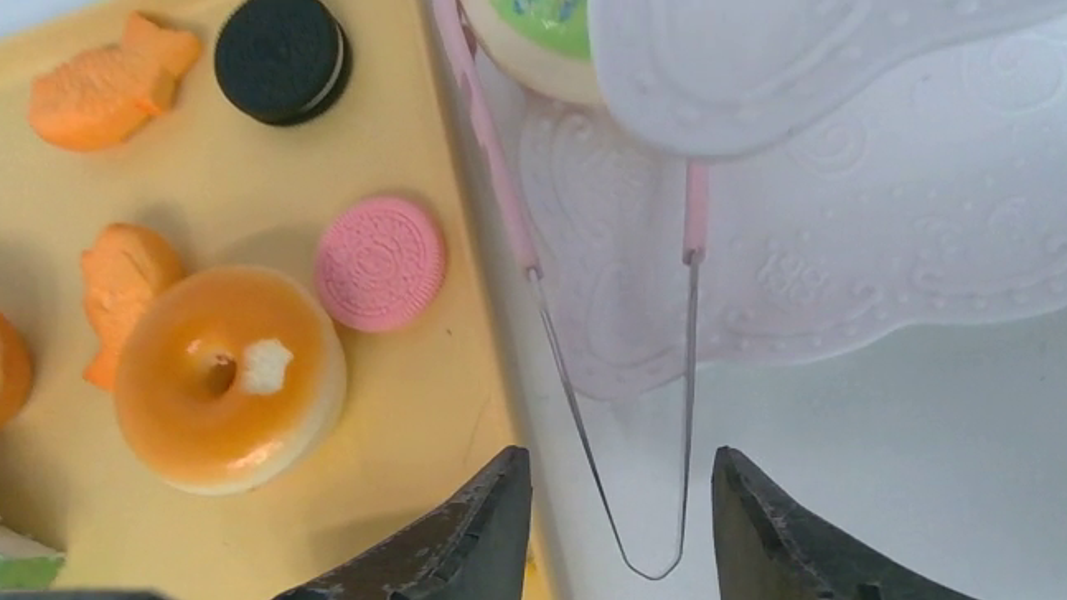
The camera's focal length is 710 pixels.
**Question:** How far is the pink round near 383,246 away from the yellow tray near 236,185, in cm? Round it. Don't use digits.
**Answer:** seven centimetres

**Question:** Looking at the picture, what's the actual width of the orange glazed donut near 231,366, in cm? Round it. Don't use digits.
**Answer:** seven centimetres

